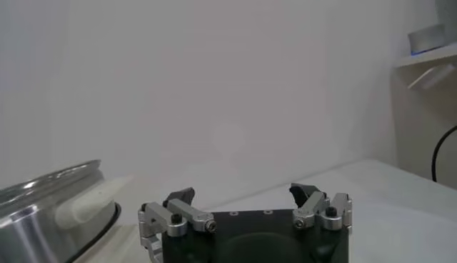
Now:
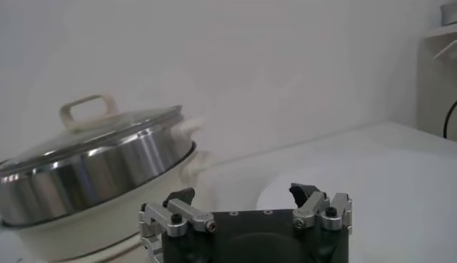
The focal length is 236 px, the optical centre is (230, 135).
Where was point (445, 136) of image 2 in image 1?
[434, 180]
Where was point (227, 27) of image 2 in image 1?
[178, 59]
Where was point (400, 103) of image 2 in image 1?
[379, 138]
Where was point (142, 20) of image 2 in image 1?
[77, 53]
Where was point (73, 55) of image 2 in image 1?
out of view
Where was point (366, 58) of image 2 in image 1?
[338, 90]
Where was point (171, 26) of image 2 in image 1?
[113, 59]
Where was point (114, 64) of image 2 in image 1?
[43, 104]
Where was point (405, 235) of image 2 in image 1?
out of view
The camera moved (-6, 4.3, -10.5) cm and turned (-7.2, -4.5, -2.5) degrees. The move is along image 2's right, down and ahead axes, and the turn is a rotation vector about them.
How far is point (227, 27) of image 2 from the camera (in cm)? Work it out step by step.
Match in image 1: (178, 59)
Lens distortion: small
Without the rotation = (178, 59) rotated by (7.2, 4.5, 2.5) degrees = (199, 24)
Shift in x = 199 - 227 = -28 px
Pixels from centre = 199 - 230 = -31 px
Depth = (focal length * move right - pixels from centre * move ahead) / shift = (236 * (-6) - (-31) * (-10.5)) / (-28) = (-1416 - 325.5) / (-28) = -1741.5 / (-28) = 62.2 cm
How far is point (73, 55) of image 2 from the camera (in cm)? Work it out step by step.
Match in image 1: out of view, so can't triangulate
Depth: about 67.3 cm
